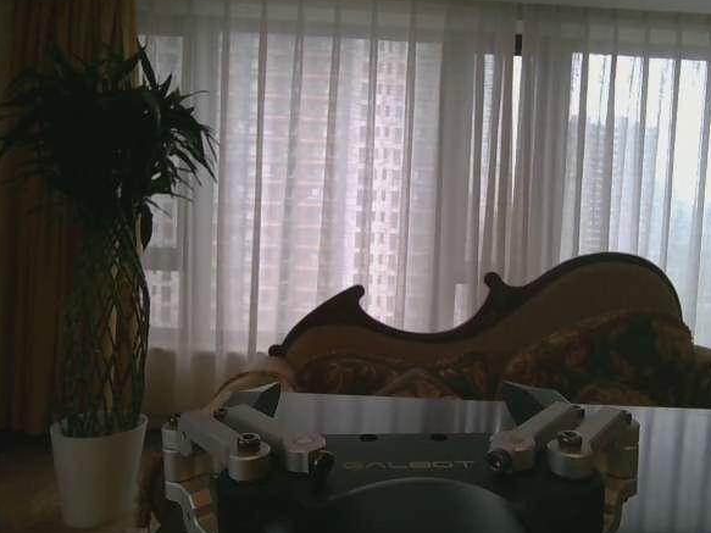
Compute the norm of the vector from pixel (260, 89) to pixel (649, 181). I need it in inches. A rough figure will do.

approx. 83 in

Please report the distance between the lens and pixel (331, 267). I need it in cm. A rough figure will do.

approx. 251 cm

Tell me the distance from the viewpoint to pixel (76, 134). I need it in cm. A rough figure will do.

approx. 167 cm

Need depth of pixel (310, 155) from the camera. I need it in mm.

approx. 2499 mm

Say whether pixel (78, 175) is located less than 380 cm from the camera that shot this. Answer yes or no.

yes

